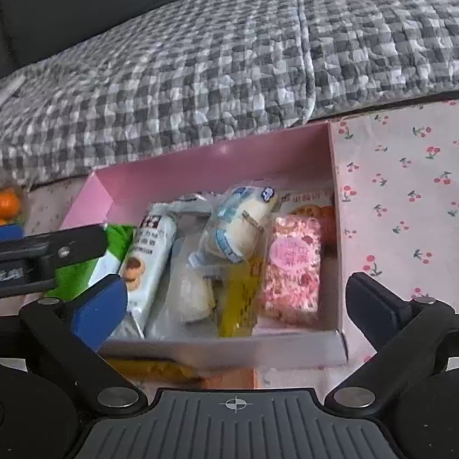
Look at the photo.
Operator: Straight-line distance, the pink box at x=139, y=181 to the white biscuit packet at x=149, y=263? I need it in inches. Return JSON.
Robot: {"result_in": 4.8}
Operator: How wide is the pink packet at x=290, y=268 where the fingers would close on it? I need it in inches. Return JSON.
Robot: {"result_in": 1.3}
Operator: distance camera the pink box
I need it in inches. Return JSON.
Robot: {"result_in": 16.0}
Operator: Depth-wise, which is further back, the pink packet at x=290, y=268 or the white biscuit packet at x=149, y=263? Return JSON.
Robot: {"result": "white biscuit packet"}
